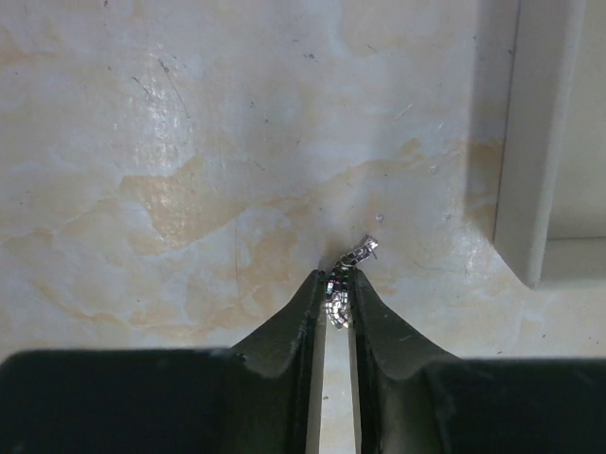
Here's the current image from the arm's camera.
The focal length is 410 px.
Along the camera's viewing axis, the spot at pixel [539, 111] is 104 mm out.
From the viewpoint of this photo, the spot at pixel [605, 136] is 122 mm away.
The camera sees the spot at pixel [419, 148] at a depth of 131 mm.
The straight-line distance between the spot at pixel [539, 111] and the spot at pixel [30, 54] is 149 mm.
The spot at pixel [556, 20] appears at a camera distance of 94 mm.
